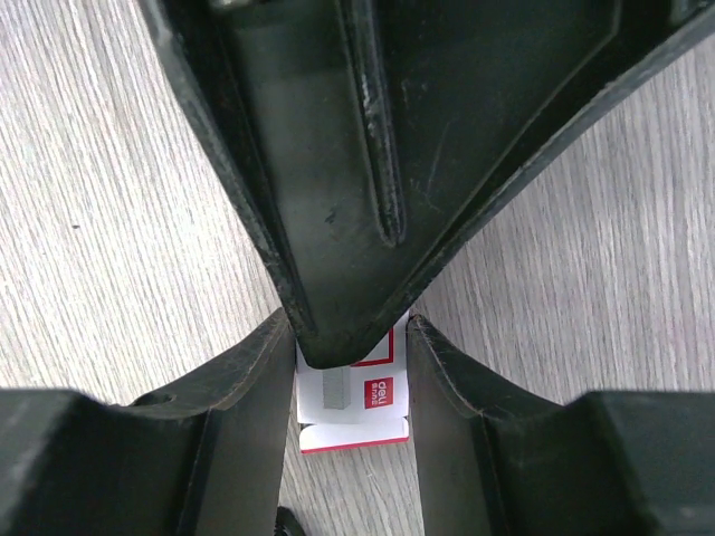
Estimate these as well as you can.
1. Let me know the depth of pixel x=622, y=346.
15.8 cm
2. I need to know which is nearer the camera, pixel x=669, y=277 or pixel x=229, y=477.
pixel x=229, y=477
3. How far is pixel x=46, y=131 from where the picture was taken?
13.9 cm
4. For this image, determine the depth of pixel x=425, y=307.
15.3 cm
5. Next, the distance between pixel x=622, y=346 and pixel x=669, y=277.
2.9 cm
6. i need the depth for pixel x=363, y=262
7.7 cm
